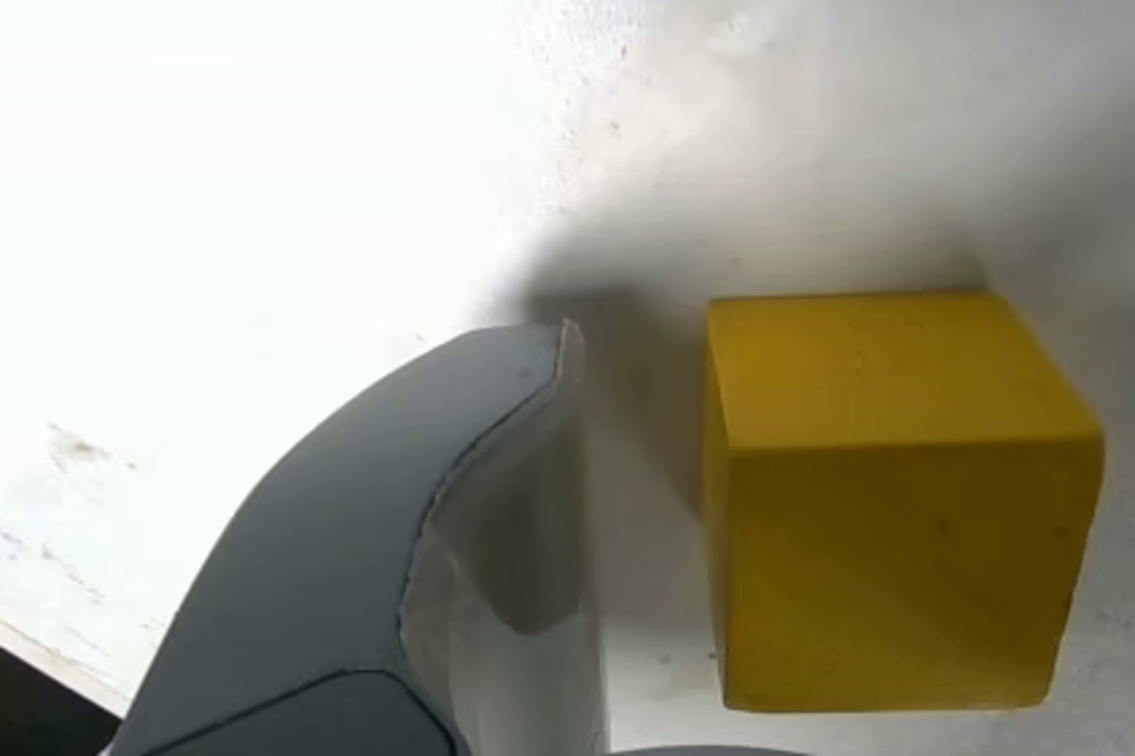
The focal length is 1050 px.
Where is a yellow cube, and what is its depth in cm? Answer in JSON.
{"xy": [894, 499], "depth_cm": 11.5}
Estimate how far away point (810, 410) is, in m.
0.119
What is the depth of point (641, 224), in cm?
14.1
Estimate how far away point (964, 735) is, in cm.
19.1
